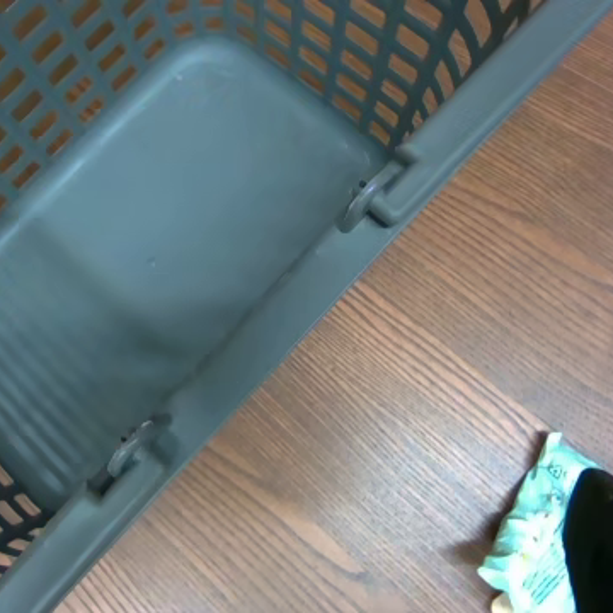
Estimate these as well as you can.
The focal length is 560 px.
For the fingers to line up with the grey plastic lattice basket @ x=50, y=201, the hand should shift 0.15 meters to the left.
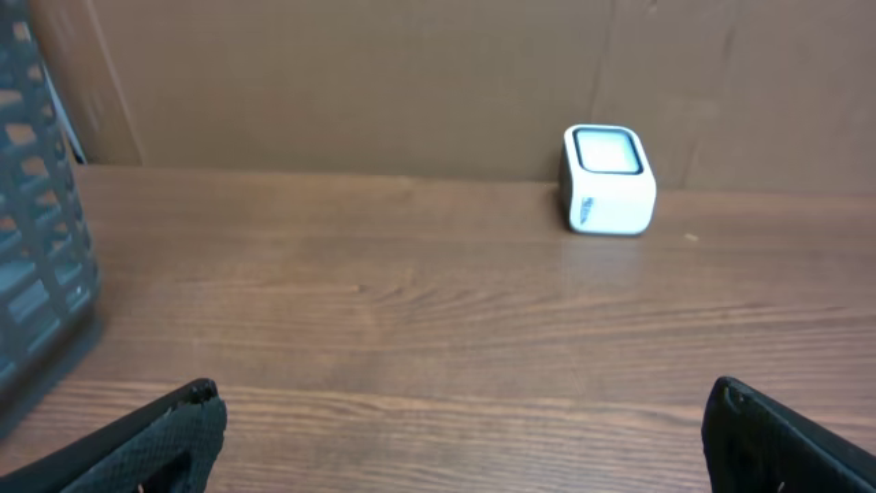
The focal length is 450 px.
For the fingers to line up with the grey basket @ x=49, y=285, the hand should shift 0.25 meters to the left.
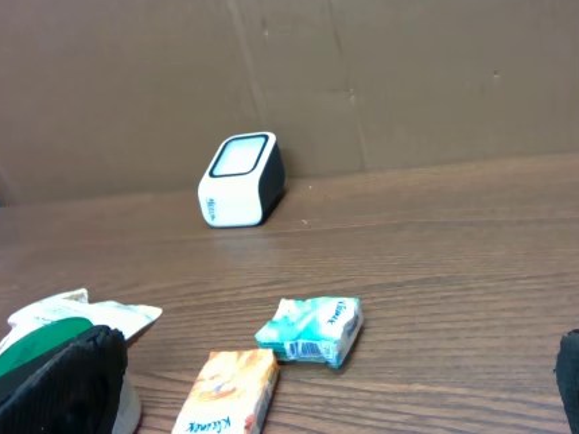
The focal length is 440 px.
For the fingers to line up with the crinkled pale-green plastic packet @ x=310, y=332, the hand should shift 0.03 meters to the left.
